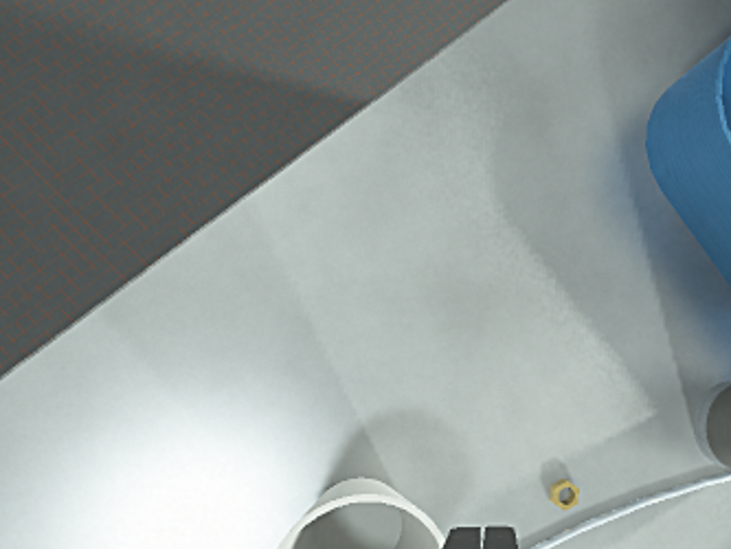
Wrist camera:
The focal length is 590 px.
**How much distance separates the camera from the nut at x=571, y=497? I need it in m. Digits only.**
0.330

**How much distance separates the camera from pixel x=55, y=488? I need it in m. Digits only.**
0.335

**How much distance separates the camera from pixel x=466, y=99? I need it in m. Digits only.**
0.365

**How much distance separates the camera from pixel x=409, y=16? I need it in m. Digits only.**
1.370

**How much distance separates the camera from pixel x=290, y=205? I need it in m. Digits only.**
0.355

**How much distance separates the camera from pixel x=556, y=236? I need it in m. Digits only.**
0.355

